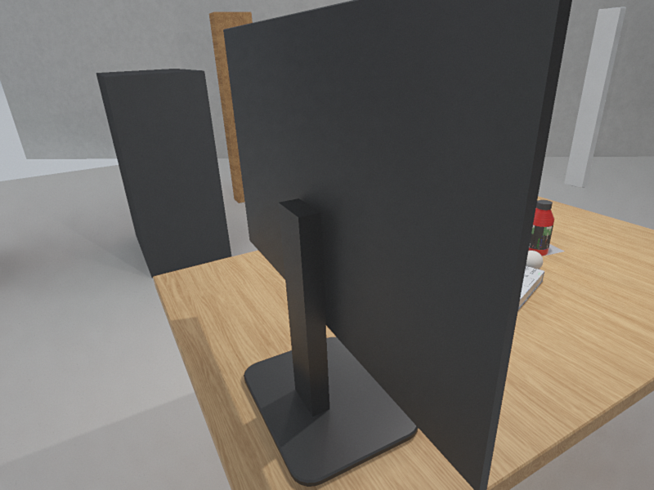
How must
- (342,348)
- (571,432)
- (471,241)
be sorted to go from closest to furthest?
(471,241), (571,432), (342,348)

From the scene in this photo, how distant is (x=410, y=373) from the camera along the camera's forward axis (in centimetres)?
35.2

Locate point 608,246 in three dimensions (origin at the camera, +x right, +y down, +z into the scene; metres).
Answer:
(0.641, 0.003, 0.972)

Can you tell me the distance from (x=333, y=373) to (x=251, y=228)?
268mm

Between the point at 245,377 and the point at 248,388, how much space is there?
0.067 feet

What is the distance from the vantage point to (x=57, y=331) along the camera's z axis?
185.1 centimetres

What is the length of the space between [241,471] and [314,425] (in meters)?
0.098

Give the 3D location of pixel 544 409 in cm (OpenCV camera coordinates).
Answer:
(27.9, 21.2, 54.9)

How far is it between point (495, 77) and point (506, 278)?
10.6 cm

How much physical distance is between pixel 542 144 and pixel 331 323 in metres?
0.327

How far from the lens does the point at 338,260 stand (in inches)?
16.92

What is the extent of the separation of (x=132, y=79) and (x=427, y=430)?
6.626 feet

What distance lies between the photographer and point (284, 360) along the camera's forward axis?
641mm

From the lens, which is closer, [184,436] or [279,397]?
[279,397]

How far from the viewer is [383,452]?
0.497m

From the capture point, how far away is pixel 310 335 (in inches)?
19.31

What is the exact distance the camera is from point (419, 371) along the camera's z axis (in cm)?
33.9

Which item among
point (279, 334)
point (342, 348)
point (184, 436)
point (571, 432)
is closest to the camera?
point (571, 432)

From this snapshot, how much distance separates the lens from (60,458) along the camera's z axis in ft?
4.125

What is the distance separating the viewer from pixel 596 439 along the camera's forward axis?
1244mm

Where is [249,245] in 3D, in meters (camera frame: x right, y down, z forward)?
(-0.470, 0.002, 2.597)

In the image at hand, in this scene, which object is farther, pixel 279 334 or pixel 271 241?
pixel 279 334
